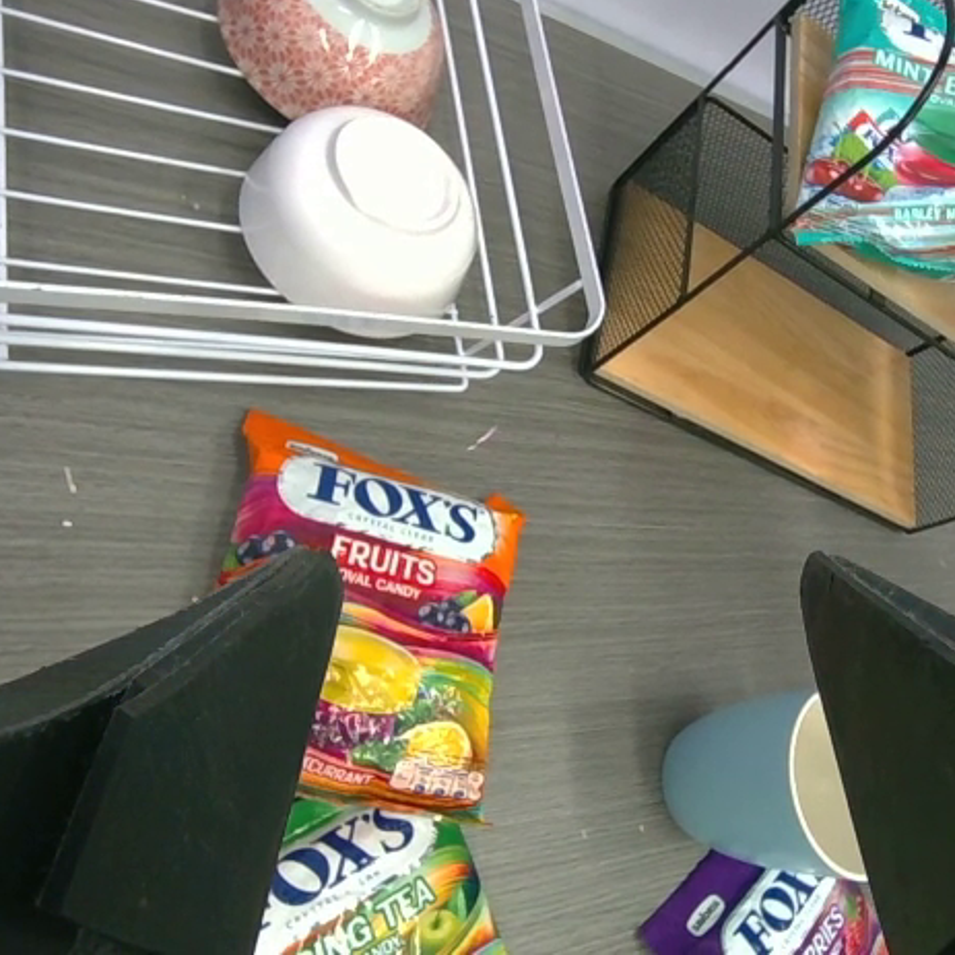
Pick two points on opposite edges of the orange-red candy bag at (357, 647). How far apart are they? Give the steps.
Real size ≈ 13.6 cm
Edge pixels: (335, 799), (384, 469)
Size in the image = √((384 - 335)² + (799 - 469)²) = 334 px
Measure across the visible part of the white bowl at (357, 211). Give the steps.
Real size ≈ 10.2 cm
Edge pixels: (240, 196), (474, 221)
Size in the image = √((474 - 240)² + (221 - 196)²) = 235 px
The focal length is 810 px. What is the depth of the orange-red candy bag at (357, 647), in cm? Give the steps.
Distance from the camera = focal length × real size / size in the image = 810 × 13.6 / 334 = 33.0 cm
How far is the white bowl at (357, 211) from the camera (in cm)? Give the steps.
Distance from the camera = focal length × real size / size in the image = 810 × 10.2 / 235 = 35.2 cm
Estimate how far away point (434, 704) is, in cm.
32.4
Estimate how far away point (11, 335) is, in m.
0.302
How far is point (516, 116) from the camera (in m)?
0.515
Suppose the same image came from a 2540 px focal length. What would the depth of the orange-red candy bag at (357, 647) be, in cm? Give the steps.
Distance from the camera = focal length × real size / size in the image = 2540 × 13.6 / 334 = 103.4 cm
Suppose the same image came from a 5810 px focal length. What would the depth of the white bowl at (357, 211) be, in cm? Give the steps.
Distance from the camera = focal length × real size / size in the image = 5810 × 10.2 / 235 = 252.2 cm
